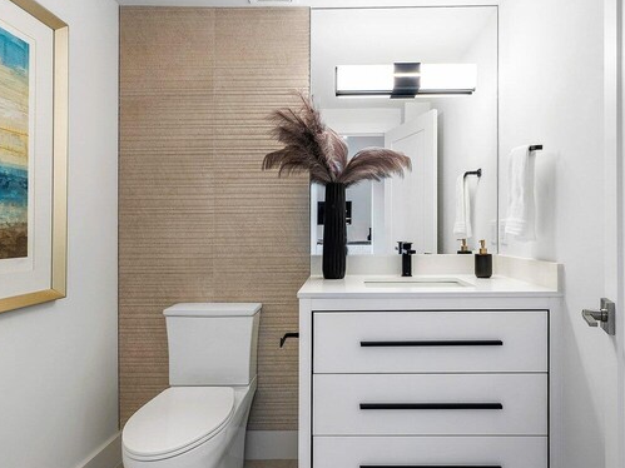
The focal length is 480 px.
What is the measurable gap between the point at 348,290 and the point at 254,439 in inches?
45.3

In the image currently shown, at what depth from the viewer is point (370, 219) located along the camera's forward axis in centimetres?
230

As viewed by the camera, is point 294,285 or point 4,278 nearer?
point 4,278

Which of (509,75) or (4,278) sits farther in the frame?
(509,75)

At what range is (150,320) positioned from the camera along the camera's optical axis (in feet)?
8.04

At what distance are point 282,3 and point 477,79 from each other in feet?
3.36

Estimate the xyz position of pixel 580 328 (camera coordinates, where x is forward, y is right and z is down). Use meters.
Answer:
(1.51, 0.85, 0.30)

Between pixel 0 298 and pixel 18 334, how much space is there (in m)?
0.18

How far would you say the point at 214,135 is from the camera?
2.42m

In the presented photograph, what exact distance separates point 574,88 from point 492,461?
4.17 feet

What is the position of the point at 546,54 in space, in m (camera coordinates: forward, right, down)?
(1.73, 0.86, -0.66)

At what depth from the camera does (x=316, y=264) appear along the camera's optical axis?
241cm

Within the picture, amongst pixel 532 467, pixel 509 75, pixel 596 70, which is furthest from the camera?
pixel 509 75

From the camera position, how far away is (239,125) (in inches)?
95.0

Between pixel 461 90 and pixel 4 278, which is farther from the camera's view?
pixel 461 90

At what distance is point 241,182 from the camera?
242 cm

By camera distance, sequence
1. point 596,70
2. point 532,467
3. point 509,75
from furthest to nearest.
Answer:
point 509,75 > point 532,467 > point 596,70

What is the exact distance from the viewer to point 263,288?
241 cm

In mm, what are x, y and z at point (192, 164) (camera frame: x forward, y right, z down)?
(2425, -604, -351)

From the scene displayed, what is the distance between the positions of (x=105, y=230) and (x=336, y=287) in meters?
1.18

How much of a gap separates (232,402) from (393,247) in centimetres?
102

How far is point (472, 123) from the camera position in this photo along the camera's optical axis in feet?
7.49

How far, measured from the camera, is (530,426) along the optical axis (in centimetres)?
164
